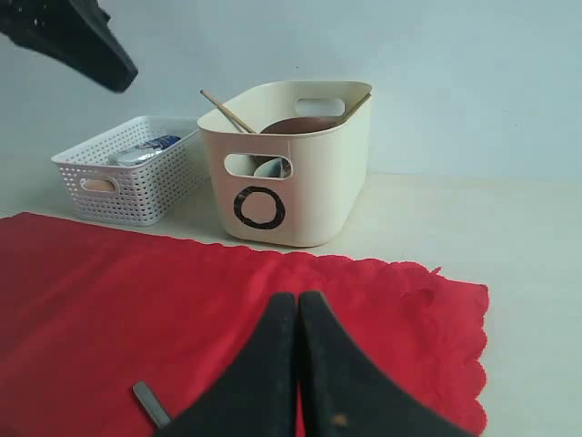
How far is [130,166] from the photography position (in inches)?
22.97

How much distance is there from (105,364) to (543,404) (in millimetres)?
330

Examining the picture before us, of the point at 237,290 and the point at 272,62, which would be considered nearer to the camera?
the point at 237,290

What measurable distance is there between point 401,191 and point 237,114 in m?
0.242

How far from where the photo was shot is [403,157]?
64.9 cm

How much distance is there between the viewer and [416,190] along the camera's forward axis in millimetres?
609

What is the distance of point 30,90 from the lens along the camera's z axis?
0.798 metres

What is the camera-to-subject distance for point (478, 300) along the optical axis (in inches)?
15.40

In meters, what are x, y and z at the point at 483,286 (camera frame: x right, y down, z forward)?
(0.175, 0.079, 0.409)

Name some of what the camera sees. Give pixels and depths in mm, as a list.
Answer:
- cloth (108,292): 456 mm

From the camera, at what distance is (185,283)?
18.00 inches

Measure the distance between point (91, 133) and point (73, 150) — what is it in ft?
0.652

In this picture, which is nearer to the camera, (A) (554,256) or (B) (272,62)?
(A) (554,256)

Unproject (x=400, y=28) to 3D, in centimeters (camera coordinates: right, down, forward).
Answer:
(13.9, -21.4, 56.6)

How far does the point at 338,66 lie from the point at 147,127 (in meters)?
0.339

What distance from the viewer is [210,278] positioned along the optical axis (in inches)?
18.14

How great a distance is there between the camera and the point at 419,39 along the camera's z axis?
566mm

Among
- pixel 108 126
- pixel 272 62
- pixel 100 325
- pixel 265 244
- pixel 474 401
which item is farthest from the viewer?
pixel 108 126
